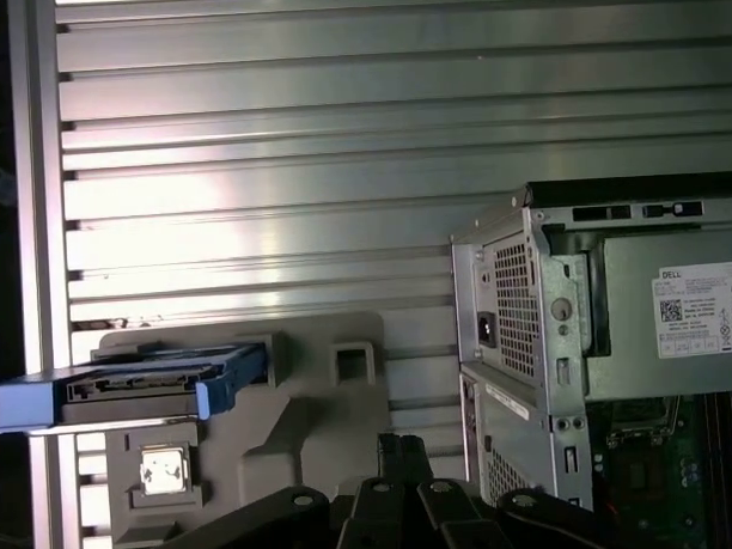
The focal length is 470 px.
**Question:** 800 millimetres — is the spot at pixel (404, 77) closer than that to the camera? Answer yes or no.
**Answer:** Yes

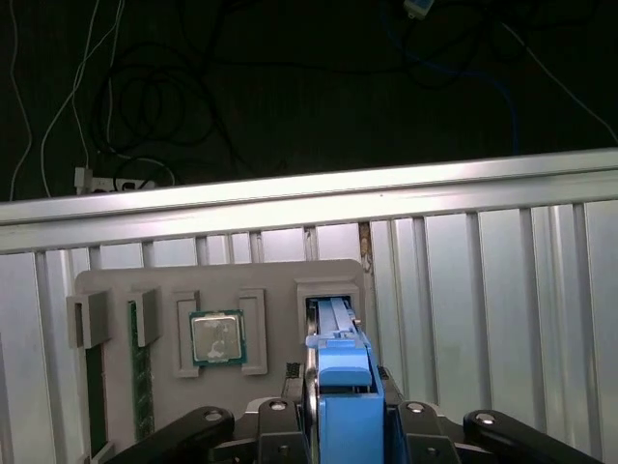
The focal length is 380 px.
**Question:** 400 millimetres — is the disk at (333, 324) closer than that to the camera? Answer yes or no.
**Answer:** Yes

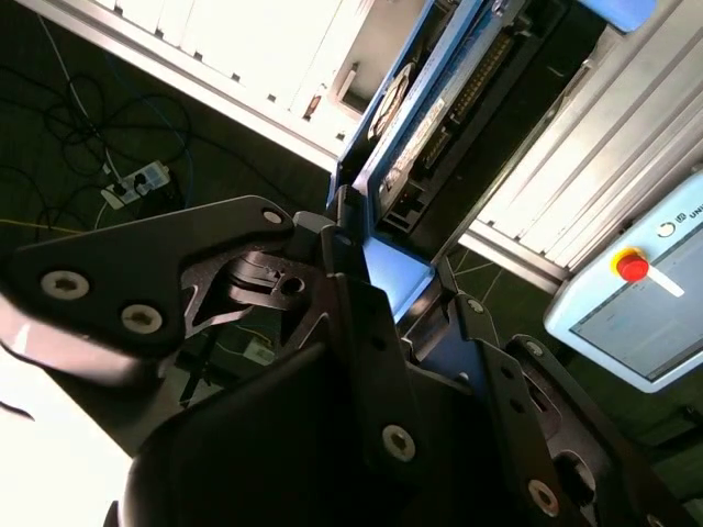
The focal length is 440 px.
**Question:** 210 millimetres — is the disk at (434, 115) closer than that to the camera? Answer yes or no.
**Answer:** Yes

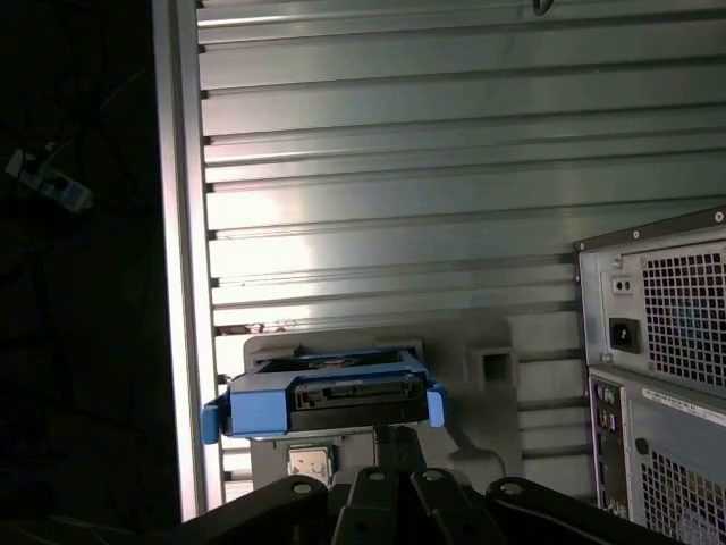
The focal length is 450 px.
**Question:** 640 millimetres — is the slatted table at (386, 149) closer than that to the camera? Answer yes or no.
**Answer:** Yes

